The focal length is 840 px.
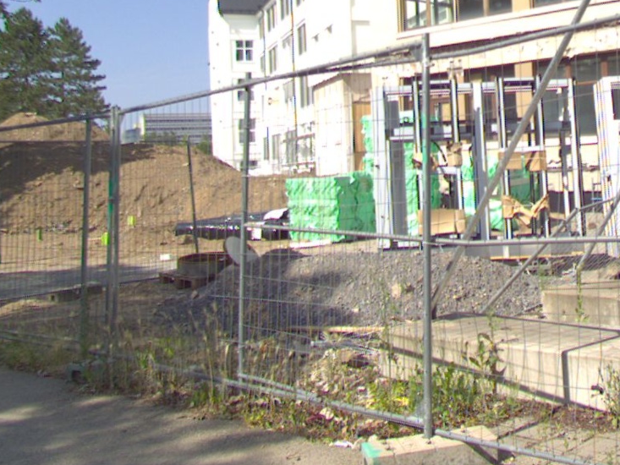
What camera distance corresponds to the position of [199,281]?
10951 mm

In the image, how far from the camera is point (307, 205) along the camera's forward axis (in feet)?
58.4

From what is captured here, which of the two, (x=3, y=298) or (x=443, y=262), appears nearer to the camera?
(x=443, y=262)

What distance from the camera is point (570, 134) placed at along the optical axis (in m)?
10.9

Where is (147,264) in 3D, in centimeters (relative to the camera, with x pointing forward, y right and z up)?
(1623, -285, -53)

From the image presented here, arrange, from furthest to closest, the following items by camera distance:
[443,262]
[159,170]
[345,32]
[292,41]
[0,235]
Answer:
1. [292,41]
2. [345,32]
3. [159,170]
4. [0,235]
5. [443,262]

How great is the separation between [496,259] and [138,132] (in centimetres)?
577

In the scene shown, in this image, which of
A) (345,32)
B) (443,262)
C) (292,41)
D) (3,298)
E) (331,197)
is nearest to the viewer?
(443,262)

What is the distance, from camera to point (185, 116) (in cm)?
592

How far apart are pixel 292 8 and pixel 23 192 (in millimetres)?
48478

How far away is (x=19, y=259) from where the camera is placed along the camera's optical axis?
17.3m

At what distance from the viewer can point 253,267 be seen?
33.3 feet

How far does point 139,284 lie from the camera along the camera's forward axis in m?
13.1

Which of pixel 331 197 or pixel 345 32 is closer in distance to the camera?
pixel 331 197

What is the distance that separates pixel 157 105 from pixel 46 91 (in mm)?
81705

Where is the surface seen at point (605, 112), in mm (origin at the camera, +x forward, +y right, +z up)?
(10452, 3845, 1496)

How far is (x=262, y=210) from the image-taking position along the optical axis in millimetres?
20406

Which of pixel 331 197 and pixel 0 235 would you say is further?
pixel 0 235

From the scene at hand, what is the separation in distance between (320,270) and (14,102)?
266ft

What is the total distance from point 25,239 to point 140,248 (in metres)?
4.42

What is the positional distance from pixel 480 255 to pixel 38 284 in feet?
23.6

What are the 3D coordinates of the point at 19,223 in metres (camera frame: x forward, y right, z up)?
(23.51, -7.32, 0.31)

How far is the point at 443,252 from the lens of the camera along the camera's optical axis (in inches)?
419
